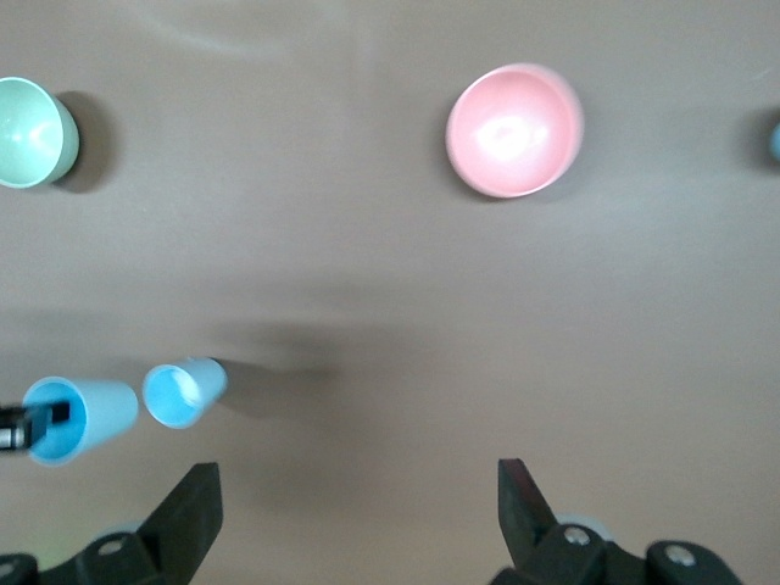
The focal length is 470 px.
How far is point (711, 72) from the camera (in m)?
0.507
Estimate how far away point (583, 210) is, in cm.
54.8
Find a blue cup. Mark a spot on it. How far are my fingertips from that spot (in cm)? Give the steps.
Where the fingertips would meet: pixel (361, 466), depth ≈ 16.4 cm
Blue cup: pixel (179, 390), depth ≈ 59.9 cm
Ahead = object depth - fingertip depth = 59.9 - 16.4 = 43.5 cm
Right of the fingertips ≈ -26.1 cm
Down from the fingertips ≈ 6.3 cm
Straight-line distance = sqrt(ahead^2 + right^2 + down^2) = sqrt(43.5^2 + (-26.1)^2 + 6.3^2) = 51.1 cm
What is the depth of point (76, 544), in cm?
73.2
